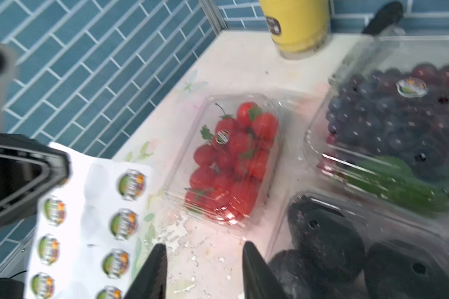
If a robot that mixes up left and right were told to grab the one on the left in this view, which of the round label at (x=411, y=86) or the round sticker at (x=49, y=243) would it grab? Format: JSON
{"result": "the round label"}
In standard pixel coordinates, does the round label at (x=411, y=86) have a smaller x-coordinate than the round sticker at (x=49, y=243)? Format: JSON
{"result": "no"}
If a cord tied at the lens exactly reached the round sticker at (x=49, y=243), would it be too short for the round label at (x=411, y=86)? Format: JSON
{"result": "yes"}
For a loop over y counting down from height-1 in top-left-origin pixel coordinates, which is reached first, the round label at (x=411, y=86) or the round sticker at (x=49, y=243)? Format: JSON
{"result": "the round sticker"}
